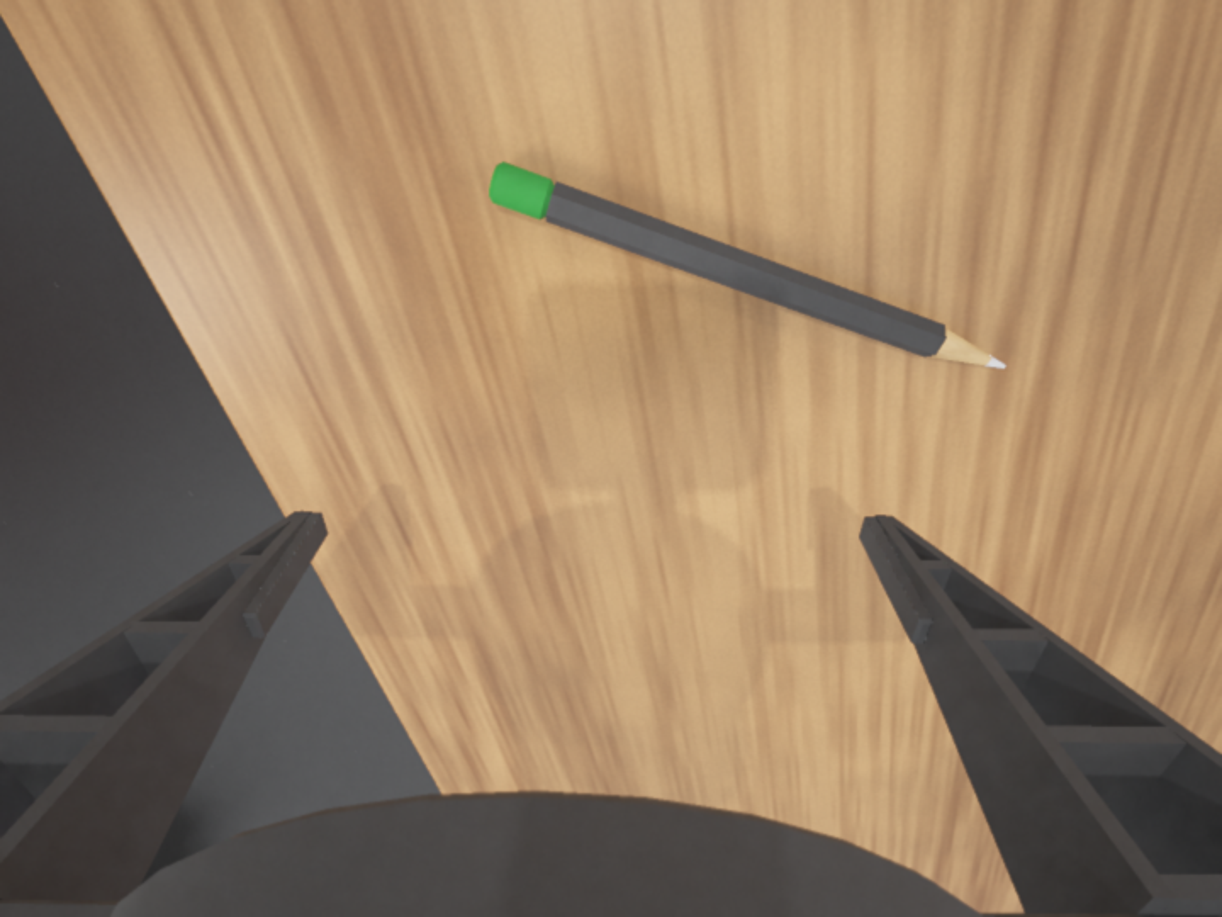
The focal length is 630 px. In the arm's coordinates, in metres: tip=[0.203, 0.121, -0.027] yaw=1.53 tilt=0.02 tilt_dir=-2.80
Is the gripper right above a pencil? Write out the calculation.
Pencil: pixel (725, 265)
Going straight down, the gripper lands at: (600, 421)
Offset right in the image ≈ 0.025 m
Offset up in the image ≈ 0.040 m
Image right, in the arm's axes = (cos(yaw), sin(yaw)) = (cos(1.53), sin(1.53)) = (0.041, 0.999)
Image up, in the arm's axes = (-sin(yaw), cos(yaw)) = (-0.999, 0.041)
Move = offset right × image right + offset up × image up = 0.025 × (0.041, 0.999) + 0.040 × (-0.999, 0.041) = (-0.039, 0.027) m
Target = tip + move = (0.203, 0.121) + (-0.039, 0.027) = (0.164, 0.148) m
Length of the move = √((-0.039)² + 0.027²) = 0.047 m
Lined up (within 0.02 m)? 0.047 ≥ 0.02, so no
